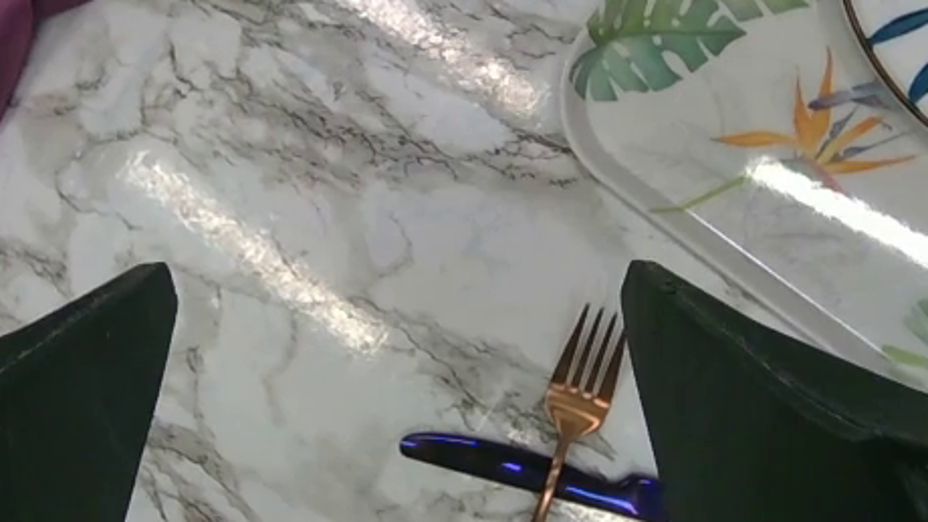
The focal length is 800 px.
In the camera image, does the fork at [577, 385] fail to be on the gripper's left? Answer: yes
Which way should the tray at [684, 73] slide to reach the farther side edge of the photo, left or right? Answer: left
